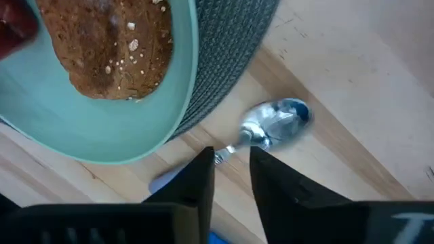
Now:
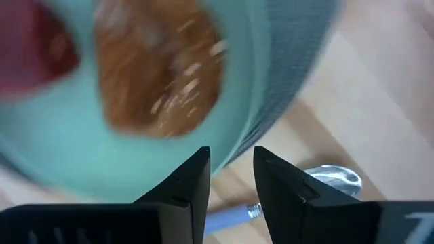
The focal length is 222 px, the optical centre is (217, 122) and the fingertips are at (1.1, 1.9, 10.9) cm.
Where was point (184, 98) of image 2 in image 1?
[132, 57]
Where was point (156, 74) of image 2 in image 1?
[101, 34]
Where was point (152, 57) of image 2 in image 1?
[94, 12]
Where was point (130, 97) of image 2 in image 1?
[86, 61]
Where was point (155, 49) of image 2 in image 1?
[95, 3]
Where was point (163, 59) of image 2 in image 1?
[103, 15]
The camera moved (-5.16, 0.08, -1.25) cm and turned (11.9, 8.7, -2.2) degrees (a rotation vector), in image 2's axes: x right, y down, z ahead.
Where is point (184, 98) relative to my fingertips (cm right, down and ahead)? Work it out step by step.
In image 1: (132, 57)
Lens distortion: small
Without the rotation = (132, 57) rotated by (-11.9, -8.7, 2.2) degrees = (97, 98)
Disparity in x = 97 − 184 = -87 px
Pixels from centre = 97 − 217 = -120 px
Depth = (focal length × move right − pixels from centre × move ahead) ÷ disparity = (222 × (-5.16) − (-120) × (-1.25)) ÷ (-87) = (-1145.52 − 150) ÷ (-87) = -1295.52 ÷ (-87) = 14.9 cm
Right of the camera = (x − centre x) × depth ÷ focal length = (184 − 217) × 14.9 ÷ 222 = -2.2 cm
Down from the camera = (y − centre y) × depth ÷ focal length = (98 − 122) × 14.9 ÷ 222 = -1.6 cm
From the fingertips = (right, down, depth) − fingertips = (-2.2, -1.6, 14.9) − (1.1, 1.9, 10.9) = (-3.3, -3.5, 4.0) cm
Is that point where the fingertips would close? no
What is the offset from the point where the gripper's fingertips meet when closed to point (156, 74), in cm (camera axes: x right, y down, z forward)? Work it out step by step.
In image 1: (101, 34)
Lens distortion: small
Without the rotation = (101, 34) rotated by (-11.9, -8.7, 2.2) degrees = (66, 73)
Disparity in x = 66 − 156 = -90 px
Pixels from centre = 66 − 217 = -151 px
Depth = (focal length × move right − pixels from centre × move ahead) ÷ disparity = (222 × (-5.16) − (-151) × (-1.25)) ÷ (-90) = (-1145.52 − 188.75) ÷ (-90) = -1334.27 ÷ (-90) = 14.8 cm
Right of the camera = (x − centre x) × depth ÷ focal length = (156 − 217) × 14.8 ÷ 222 = -4.1 cm
Down from the camera = (y − centre y) × depth ÷ focal length = (74 − 122) × 14.8 ÷ 222 = -3.2 cm
From the fingertips = (right, down, depth) − fingertips = (-4.1, -3.2, 14.8) − (1.1, 1.9, 10.9) = (-5.2, -5.1, 3.9) cm
Is that point where the fingertips would close? no
